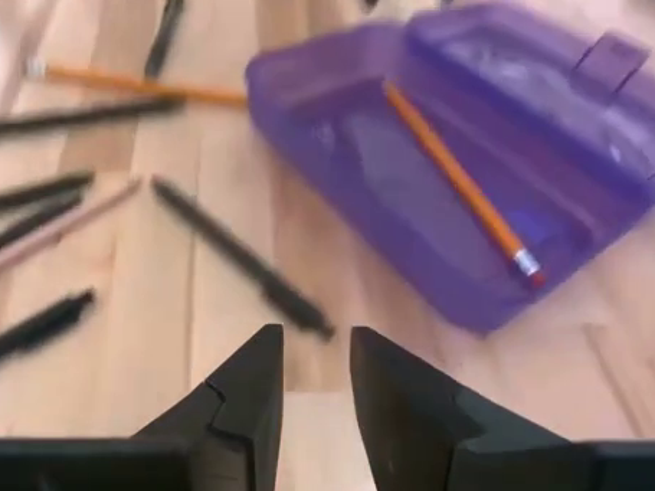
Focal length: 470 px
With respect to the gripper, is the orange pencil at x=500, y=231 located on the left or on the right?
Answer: Right.
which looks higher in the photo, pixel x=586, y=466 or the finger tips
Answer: The finger tips.
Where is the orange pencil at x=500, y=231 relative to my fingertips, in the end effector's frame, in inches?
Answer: 4.7 in right, 0.8 in down and 6.3 in forward.
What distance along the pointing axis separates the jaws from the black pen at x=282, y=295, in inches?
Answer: 5.0 in.
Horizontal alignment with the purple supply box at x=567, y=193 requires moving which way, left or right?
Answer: Right.
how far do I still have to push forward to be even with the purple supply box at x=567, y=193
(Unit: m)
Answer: 0.184 m.
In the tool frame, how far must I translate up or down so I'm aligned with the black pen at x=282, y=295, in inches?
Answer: 1.8 in down.
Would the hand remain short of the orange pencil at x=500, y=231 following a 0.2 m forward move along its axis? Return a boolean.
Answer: False
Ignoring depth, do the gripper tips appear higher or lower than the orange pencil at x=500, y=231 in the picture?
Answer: Lower.
